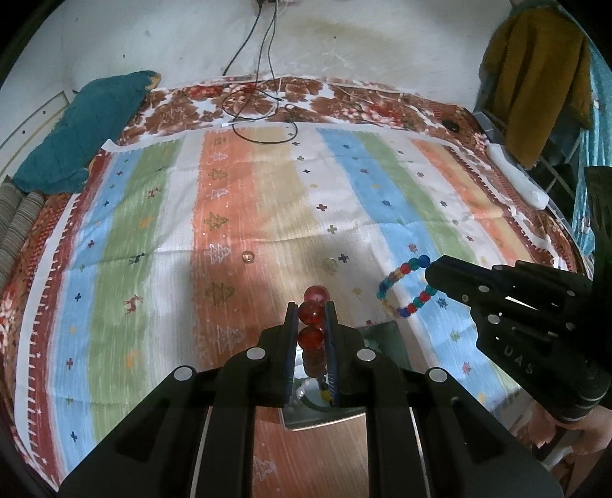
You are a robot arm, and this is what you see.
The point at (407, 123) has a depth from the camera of 30.4 inches.
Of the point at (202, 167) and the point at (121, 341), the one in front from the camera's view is the point at (121, 341).
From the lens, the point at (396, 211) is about 17.6 inches away.
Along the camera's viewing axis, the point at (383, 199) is 18.3 inches out.
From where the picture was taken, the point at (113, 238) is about 12.3 inches away.
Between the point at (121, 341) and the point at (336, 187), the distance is 18.2 inches.
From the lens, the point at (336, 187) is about 18.2 inches away.
